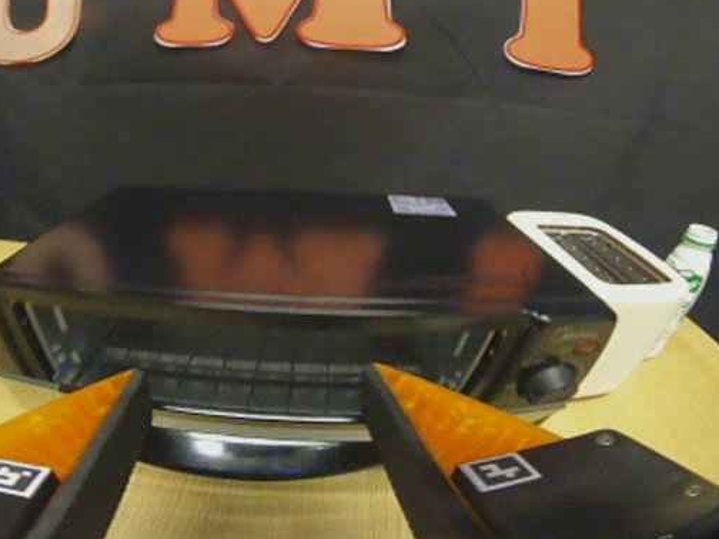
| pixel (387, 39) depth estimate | 54.5 centimeters |
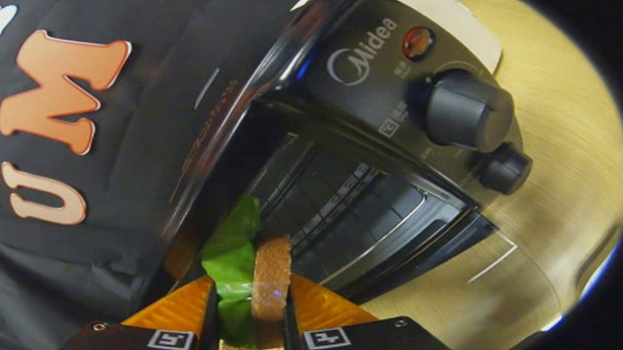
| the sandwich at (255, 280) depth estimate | 9.9 centimeters |
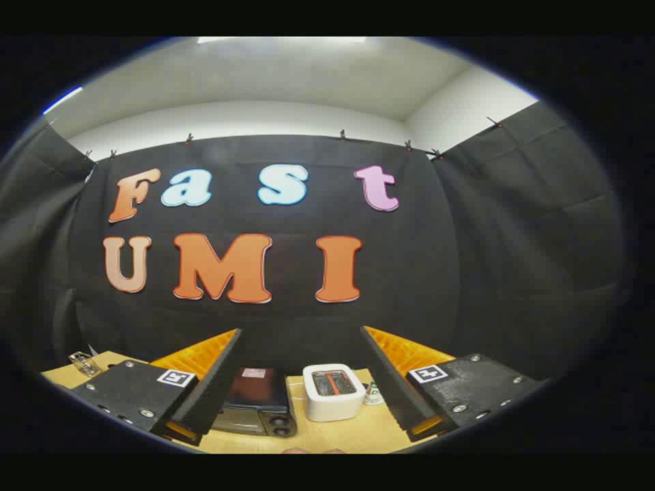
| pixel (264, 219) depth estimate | 93.5 centimeters |
